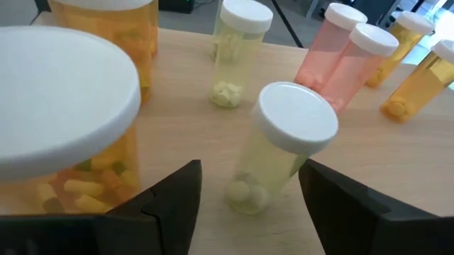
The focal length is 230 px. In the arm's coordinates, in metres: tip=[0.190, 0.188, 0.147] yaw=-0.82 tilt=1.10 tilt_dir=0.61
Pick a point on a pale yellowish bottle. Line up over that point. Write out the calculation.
Pale yellowish bottle: pixel (273, 159)
Going straight down, the gripper lands at: (250, 169)
Error right in the image ≈ -0.003 m
Error up in the image ≈ -0.016 m (measured parallel to the ground, though from here the point appears above the landing spot)
Image right, in the arm's axes = (cos(yaw), sin(yaw)) = (cos(-0.82), sin(-0.82)) = (0.682, -0.731)
Image up, in the arm's axes = (-sin(yaw), cos(yaw)) = (0.731, 0.682)
Move = error right × image right + error up × image up = -0.003 × (0.682, -0.731) + (-0.016) × (0.731, 0.682) = (-0.014, -0.009) m
New position = tip + move = (0.190, 0.188) + (-0.014, -0.009) = (0.176, 0.179) m
Length of the move = √((-0.014)² + (-0.009)²) = 0.017 m
Already lined up (within 0.02 m)? 0.017 < 0.02, so yes
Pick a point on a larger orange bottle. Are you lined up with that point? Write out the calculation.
Larger orange bottle: pixel (64, 134)
Going straight down, the gripper lands at: (250, 169)
Error right in the image ≈ -0.055 m
Error up in the image ≈ -0.031 m (measured parallel to the ground, though from here the point appears above the landing spot)
Image right, in the arm's axes = (cos(yaw), sin(yaw)) = (cos(-0.82), sin(-0.82)) = (0.682, -0.731)
Image up, in the arm's axes = (-sin(yaw), cos(yaw)) = (0.731, 0.682)
Move = error right × image right + error up × image up = -0.055 × (0.682, -0.731) + (-0.031) × (0.731, 0.682) = (-0.060, 0.019) m
New position = tip + move = (0.190, 0.188) + (-0.060, 0.019) = (0.130, 0.207) m
Length of the move = √((-0.060)² + 0.019²) = 0.063 m
Lined up (within 0.02 m)? 0.063 ≥ 0.02, so no
